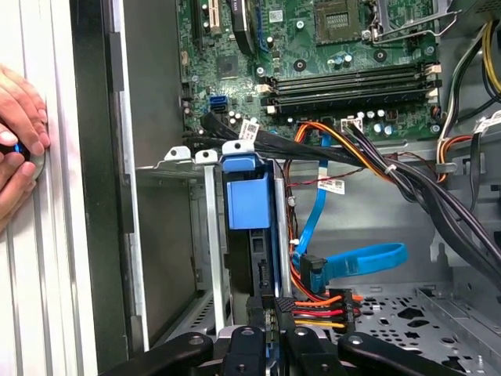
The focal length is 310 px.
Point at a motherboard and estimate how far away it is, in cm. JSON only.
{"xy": [279, 64], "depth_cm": 30.6}
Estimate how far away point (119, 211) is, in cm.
16.5
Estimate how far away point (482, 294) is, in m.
0.246
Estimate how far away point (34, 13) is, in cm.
36.4
